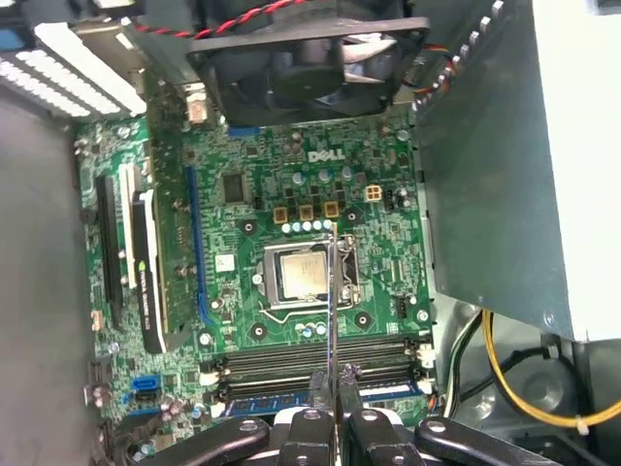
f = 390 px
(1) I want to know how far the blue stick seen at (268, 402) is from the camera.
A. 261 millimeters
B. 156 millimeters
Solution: A.
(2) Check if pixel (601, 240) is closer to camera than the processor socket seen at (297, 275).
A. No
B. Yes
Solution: B.
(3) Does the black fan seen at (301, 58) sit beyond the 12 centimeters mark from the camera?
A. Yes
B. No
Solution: A.
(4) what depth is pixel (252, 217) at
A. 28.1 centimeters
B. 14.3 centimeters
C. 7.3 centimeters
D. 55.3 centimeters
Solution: A.
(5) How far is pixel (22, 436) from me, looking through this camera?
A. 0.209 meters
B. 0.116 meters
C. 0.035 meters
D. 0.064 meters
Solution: A.
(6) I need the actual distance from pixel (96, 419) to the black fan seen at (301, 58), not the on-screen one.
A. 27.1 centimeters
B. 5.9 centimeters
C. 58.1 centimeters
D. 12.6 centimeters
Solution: A.
